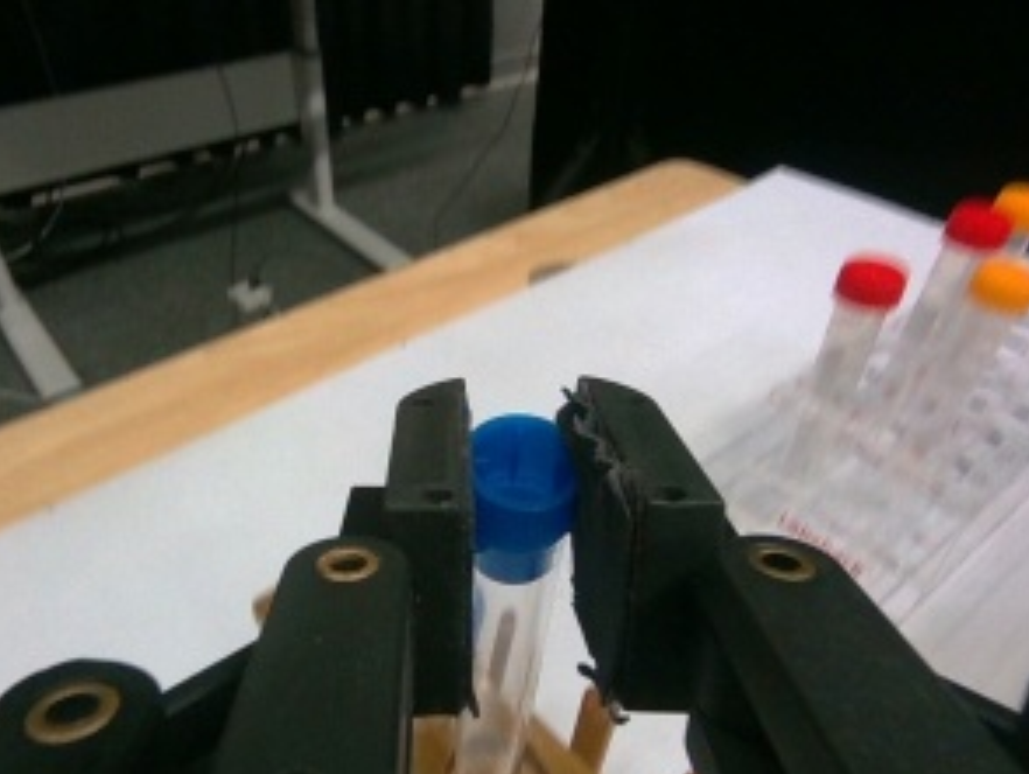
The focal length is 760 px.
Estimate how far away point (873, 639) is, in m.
0.06
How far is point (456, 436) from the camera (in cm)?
8.6
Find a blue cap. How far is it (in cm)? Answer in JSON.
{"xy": [523, 464], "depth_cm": 9.0}
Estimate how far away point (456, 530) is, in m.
0.07
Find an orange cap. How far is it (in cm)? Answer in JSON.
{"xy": [1006, 285], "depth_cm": 26.1}
